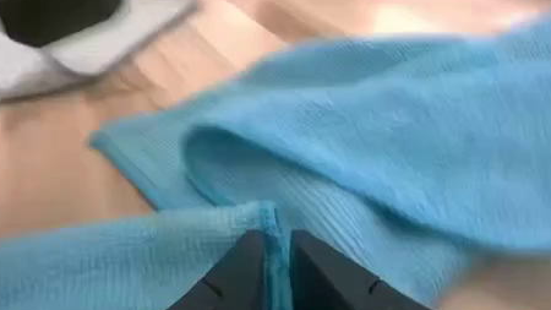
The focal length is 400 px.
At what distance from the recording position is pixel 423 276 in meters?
0.111

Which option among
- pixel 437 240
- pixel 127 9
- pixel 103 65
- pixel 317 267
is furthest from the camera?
pixel 127 9

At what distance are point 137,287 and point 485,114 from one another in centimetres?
13.2

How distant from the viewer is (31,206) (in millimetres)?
148

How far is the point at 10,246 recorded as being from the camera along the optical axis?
12.0 cm

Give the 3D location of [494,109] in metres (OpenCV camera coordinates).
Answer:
(0.078, -0.016, 0.151)

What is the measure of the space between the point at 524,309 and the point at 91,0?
0.499ft

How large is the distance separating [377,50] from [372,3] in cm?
14.7

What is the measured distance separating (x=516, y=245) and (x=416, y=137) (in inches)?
2.00

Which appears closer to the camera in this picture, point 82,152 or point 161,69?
point 82,152

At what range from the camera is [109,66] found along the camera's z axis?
0.797 ft

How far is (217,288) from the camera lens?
0.069m

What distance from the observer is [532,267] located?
0.409 feet

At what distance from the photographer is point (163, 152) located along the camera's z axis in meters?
0.169

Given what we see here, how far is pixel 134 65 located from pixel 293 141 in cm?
15.4

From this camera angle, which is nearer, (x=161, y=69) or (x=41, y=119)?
(x=41, y=119)

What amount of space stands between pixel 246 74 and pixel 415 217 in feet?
0.433

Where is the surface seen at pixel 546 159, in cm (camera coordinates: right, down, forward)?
(8.6, 0.2, 13.5)

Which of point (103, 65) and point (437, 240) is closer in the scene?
point (437, 240)

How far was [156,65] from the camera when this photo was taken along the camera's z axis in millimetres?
251

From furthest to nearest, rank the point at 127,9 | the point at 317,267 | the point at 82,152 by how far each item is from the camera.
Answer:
the point at 127,9 → the point at 82,152 → the point at 317,267

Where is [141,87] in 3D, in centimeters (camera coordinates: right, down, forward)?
(-7.8, -3.9, 22.6)

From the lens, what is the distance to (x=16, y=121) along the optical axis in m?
0.199
